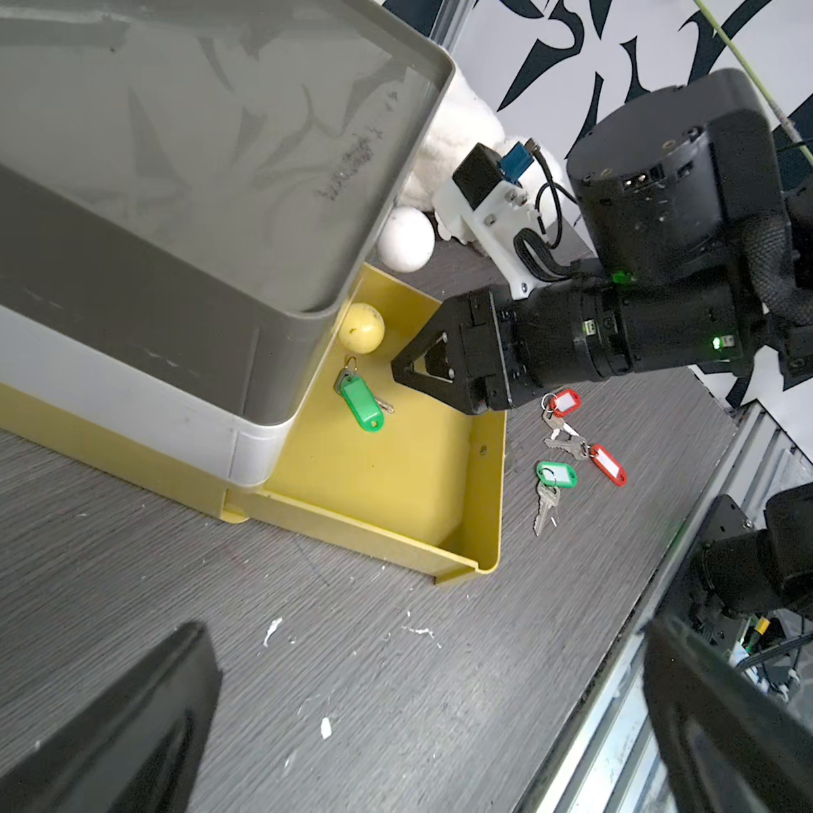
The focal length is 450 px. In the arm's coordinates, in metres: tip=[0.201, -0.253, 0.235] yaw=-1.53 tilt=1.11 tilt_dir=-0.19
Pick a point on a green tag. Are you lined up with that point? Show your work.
Green tag: pixel (352, 387)
Spot straight below the gripper: (265, 692)
Offset right in the picture ~ 0.030 m
Offset up in the picture ~ 0.195 m
Picture right, in the arm's axes = (cos(yaw), sin(yaw)) = (cos(-1.53), sin(-1.53)) = (0.041, -0.999)
Picture up, in the arm's axes = (-sin(yaw), cos(yaw)) = (0.999, 0.041)
Move = offset right * picture right + offset up * picture up = 0.030 * (0.041, -0.999) + 0.195 * (0.999, 0.041) = (0.196, -0.022) m
New position = tip + move = (0.201, -0.253) + (0.196, -0.022) = (0.397, -0.275) m
Distance to move = sqrt(0.196**2 + (-0.022)**2) = 0.197 m
Lined up (within 0.02 m)? 0.197 >= 0.02, so no
